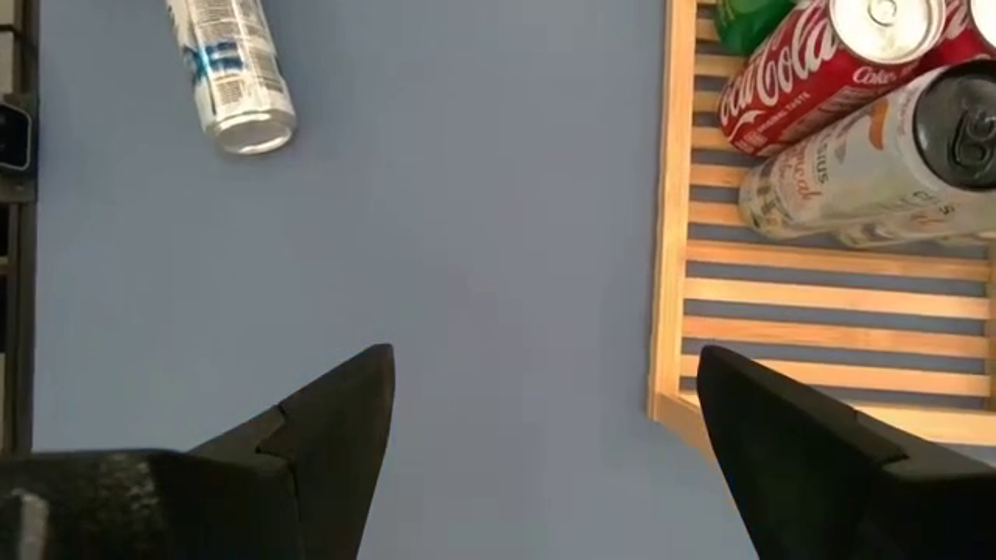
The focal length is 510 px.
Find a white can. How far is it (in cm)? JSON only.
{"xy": [859, 173], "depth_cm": 23.3}
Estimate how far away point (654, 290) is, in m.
0.35
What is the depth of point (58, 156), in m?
0.36
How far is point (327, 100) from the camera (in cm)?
36.2
